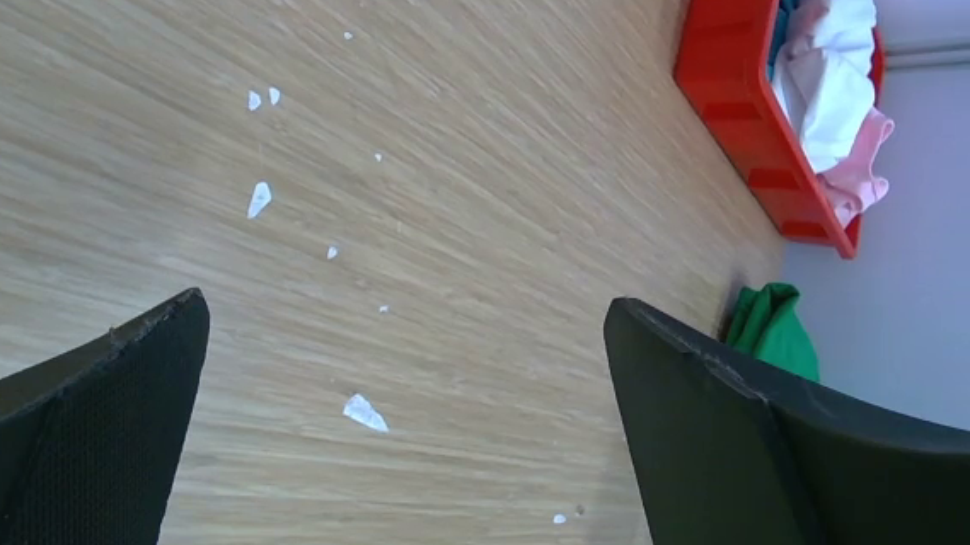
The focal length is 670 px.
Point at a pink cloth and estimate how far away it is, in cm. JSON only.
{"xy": [851, 188], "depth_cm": 72.5}
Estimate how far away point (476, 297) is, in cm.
39.7
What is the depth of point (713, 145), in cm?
65.9
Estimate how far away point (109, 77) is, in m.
0.235
